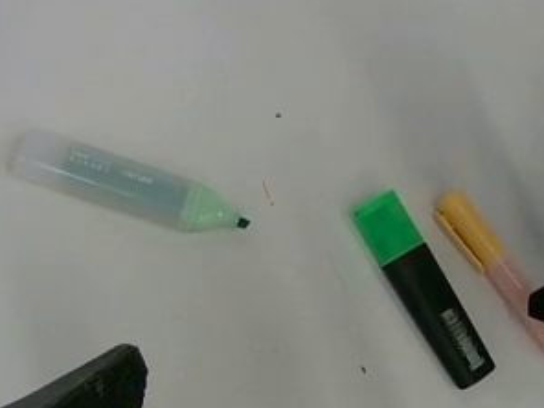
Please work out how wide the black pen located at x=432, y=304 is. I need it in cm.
2.7 cm wide.

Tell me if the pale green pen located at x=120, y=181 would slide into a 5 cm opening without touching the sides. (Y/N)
Y

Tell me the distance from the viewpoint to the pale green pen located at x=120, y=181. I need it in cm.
It's about 32.0 cm away.

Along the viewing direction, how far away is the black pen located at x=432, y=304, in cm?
Approximately 35.8 cm.

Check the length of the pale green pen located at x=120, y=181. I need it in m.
Somewhere around 0.108 m.

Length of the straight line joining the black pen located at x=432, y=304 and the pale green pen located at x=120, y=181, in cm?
15.8 cm

